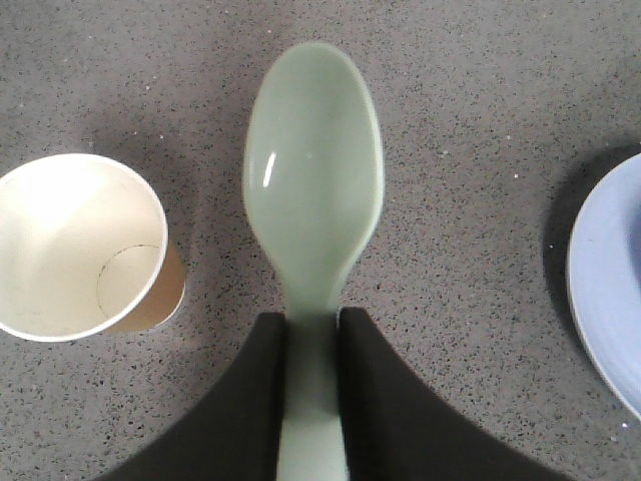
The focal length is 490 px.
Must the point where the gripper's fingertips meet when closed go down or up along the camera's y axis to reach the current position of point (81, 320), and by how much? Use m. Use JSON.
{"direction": "down", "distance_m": 0.027}

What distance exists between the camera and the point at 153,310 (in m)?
0.267

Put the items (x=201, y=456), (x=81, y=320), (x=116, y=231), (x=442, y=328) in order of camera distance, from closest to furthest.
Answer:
1. (x=201, y=456)
2. (x=81, y=320)
3. (x=116, y=231)
4. (x=442, y=328)

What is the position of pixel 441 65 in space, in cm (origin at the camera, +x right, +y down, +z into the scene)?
(10.9, -13.0, 42.0)

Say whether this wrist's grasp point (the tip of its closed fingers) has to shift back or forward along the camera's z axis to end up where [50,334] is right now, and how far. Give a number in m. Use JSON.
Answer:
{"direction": "forward", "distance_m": 0.103}

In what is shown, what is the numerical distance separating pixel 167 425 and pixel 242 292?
0.317 ft

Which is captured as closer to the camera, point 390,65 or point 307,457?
point 307,457

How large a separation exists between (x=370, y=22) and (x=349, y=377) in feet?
1.281

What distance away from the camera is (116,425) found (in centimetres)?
32.0

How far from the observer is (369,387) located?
0.277ft

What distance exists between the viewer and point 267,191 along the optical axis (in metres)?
0.126

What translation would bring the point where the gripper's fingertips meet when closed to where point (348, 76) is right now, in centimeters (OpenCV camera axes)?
(0.9, -6.6, 0.6)

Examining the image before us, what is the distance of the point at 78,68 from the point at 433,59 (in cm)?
29.1

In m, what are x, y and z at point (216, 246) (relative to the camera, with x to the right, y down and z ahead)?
(-0.069, 0.019, 0.360)

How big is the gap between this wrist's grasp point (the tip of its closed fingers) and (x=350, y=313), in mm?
13

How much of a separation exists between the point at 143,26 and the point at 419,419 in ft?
1.385

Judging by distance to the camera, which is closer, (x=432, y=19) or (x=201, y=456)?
(x=201, y=456)

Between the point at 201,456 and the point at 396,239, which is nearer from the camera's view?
the point at 201,456

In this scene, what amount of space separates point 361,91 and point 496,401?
0.284 m

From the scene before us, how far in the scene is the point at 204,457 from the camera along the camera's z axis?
63 mm

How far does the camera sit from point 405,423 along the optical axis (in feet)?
0.239

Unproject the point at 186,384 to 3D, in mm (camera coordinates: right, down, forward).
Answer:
(-83, 109, 329)

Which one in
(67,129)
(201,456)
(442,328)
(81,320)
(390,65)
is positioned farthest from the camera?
(390,65)

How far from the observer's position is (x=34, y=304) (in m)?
0.249

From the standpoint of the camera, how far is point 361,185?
123 mm

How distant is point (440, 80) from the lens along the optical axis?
416 mm

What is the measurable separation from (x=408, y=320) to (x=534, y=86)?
0.228m
